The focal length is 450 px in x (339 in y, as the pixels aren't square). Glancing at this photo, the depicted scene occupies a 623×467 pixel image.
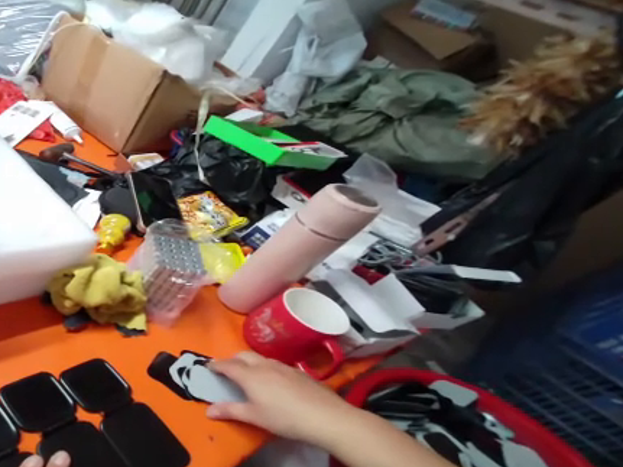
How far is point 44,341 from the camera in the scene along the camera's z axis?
0.390 metres

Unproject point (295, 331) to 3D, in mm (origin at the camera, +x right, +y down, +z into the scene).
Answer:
(-16, 144, 534)

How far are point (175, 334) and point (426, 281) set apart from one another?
429 mm

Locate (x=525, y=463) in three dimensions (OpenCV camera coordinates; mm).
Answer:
(224, 352, 657)

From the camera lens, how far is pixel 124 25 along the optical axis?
2.401ft

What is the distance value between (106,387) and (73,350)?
0.059m

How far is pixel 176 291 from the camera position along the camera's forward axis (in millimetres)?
486

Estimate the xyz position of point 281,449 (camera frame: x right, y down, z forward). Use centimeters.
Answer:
(-3.0, 33.7, 55.5)

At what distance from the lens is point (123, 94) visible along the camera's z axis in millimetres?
757

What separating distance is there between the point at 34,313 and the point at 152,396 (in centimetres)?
16.7

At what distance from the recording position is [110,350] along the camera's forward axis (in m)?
0.431

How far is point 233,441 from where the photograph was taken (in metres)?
0.430

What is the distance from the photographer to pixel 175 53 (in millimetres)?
774

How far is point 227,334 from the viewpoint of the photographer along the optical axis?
56.3cm

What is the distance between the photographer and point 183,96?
772 millimetres

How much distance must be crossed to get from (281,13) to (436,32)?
0.630 meters

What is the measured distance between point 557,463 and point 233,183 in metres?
0.591
